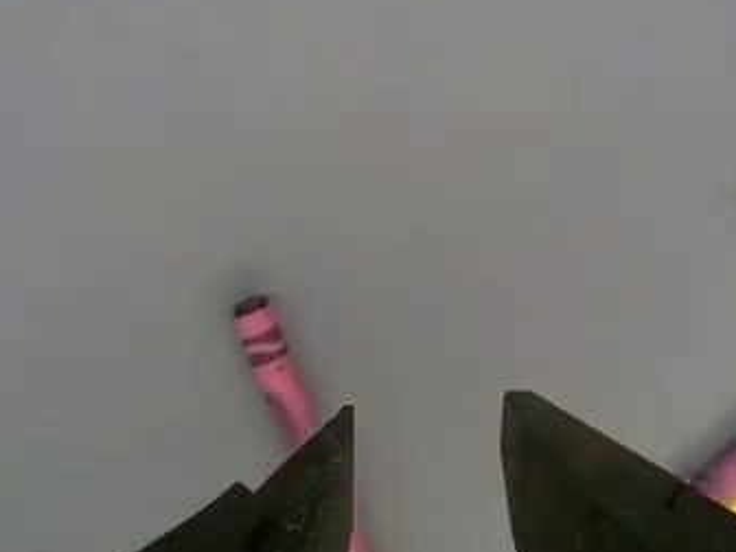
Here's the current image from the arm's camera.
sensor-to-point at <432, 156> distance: 15.3 centimetres.
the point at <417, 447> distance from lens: 16.2 centimetres.
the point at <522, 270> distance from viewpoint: 15.9 centimetres.
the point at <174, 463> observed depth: 15.3 centimetres.
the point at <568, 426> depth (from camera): 9.0 centimetres.
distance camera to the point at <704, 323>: 16.8 centimetres.
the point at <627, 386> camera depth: 16.7 centimetres.
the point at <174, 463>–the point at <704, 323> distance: 12.6 centimetres.
